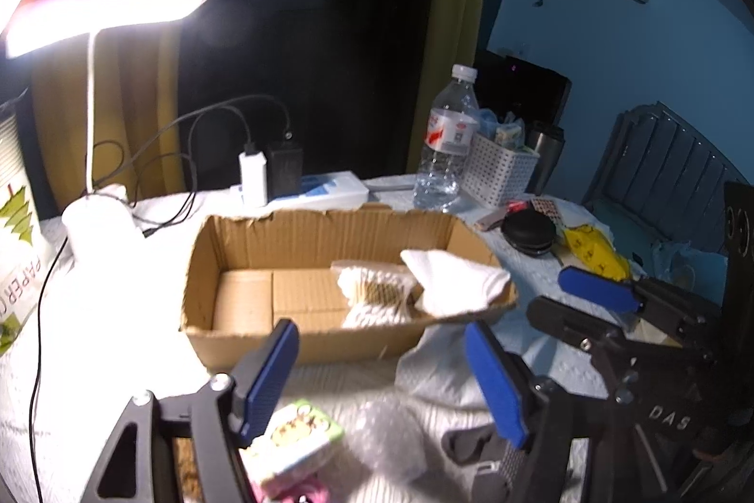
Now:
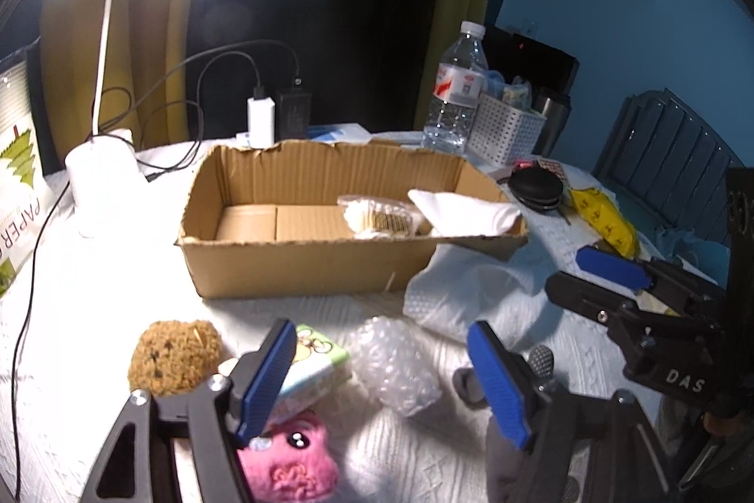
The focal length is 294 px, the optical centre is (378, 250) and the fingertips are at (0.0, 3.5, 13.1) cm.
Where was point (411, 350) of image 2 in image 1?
[403, 416]
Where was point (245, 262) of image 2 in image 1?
[245, 347]
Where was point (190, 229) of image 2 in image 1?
[190, 310]
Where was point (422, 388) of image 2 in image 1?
[413, 450]
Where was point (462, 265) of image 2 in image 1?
[450, 338]
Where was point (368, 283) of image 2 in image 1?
[363, 353]
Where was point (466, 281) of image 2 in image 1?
[454, 350]
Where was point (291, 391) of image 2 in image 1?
[295, 465]
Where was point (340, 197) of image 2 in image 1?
[333, 263]
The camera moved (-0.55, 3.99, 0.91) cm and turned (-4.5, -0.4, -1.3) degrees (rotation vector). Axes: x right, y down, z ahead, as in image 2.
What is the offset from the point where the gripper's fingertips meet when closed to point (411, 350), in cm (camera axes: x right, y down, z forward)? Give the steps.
In image 1: (403, 416)
Lens distortion: too large to triangulate
Estimated depth ≈ 13.9 cm
Right of the camera ≈ 1.6 cm
Down from the camera ≈ 5.0 cm
From the fingertips = (right, down, depth) − fingertips = (1.6, 5.0, 13.9) − (0.0, 3.5, 13.1) = (1.6, 1.5, 0.8) cm
Would the fingertips close on that exact spot? maybe
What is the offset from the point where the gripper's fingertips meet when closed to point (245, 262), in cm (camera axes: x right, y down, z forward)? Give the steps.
In image 1: (245, 347)
Lens distortion: too large to triangulate
Estimated depth ≈ 16.6 cm
Right of the camera ≈ -8.2 cm
Down from the camera ≈ 0.7 cm
From the fingertips = (right, down, depth) − fingertips = (-8.2, 0.7, 16.6) − (0.0, 3.5, 13.1) = (-8.2, -2.8, 3.5) cm
Would the fingertips close on that exact spot? no
